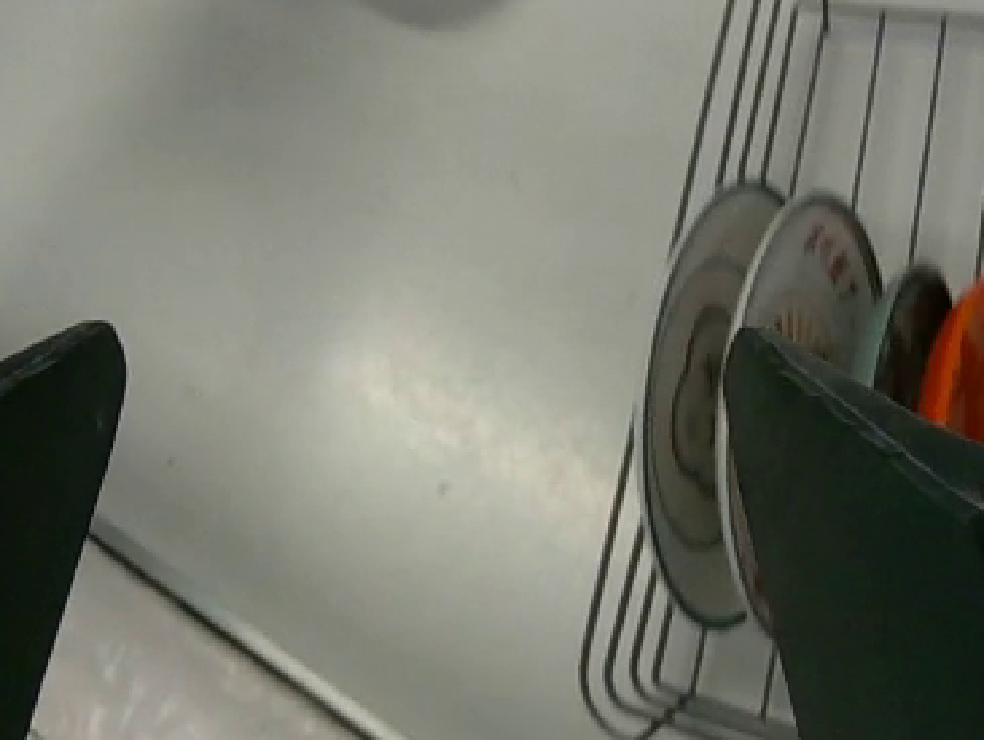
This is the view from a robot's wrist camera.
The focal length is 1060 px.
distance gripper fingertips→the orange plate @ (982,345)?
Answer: The gap from the gripper tips to the orange plate @ (982,345) is around 309 millimeters.
